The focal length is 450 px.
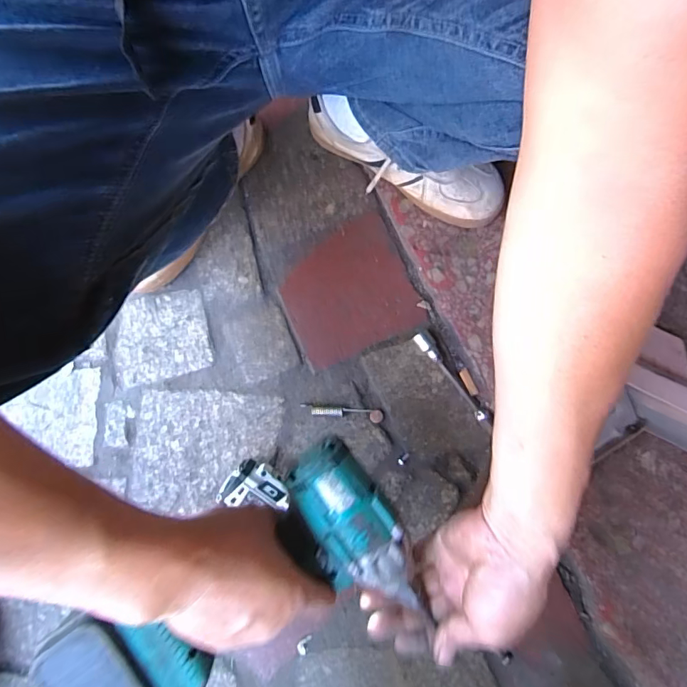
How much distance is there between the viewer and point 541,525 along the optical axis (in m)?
0.29

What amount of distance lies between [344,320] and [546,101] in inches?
14.47

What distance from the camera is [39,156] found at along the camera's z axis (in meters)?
0.24

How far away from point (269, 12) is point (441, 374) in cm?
38.8

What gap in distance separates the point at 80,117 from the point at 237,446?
1.223ft

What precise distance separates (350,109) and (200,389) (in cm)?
35.6

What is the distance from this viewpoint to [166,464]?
53.1 cm

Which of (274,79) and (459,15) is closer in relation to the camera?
(459,15)

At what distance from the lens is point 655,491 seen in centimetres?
51.3

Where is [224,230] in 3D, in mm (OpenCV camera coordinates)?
(-151, -144, 570)

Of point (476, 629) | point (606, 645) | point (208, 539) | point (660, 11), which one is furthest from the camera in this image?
point (606, 645)

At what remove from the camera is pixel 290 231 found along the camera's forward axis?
56.8cm

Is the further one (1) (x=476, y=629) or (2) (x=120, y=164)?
(1) (x=476, y=629)

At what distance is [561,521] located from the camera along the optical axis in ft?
0.94

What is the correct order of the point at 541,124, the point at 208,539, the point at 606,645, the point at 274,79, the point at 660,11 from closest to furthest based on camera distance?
the point at 660,11 → the point at 541,124 → the point at 208,539 → the point at 274,79 → the point at 606,645

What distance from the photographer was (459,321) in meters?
0.54

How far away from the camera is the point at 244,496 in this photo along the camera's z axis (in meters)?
0.46

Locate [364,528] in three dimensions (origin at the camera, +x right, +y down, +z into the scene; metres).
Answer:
(0.015, 0.133, 0.323)

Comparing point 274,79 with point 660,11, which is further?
point 274,79

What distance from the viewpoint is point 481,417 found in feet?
1.70

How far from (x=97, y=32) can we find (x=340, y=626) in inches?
22.41

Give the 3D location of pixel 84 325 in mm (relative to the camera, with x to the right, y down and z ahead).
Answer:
(-153, -11, 266)

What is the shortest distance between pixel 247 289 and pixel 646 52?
45.9 cm
